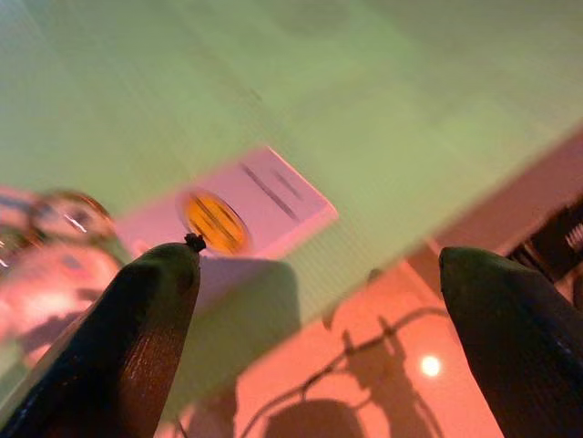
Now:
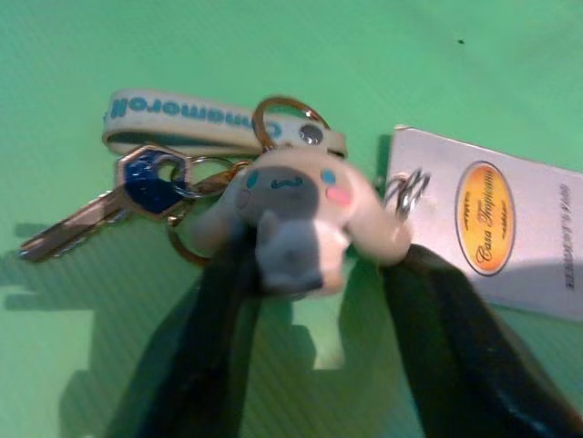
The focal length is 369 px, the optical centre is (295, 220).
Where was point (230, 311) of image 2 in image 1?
on the gripper
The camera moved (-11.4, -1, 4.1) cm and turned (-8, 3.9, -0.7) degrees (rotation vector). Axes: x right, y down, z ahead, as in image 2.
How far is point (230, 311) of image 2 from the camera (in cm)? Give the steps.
In image 1: it moves with the camera, so can't triangulate
Depth by eye ≈ 7.5 cm
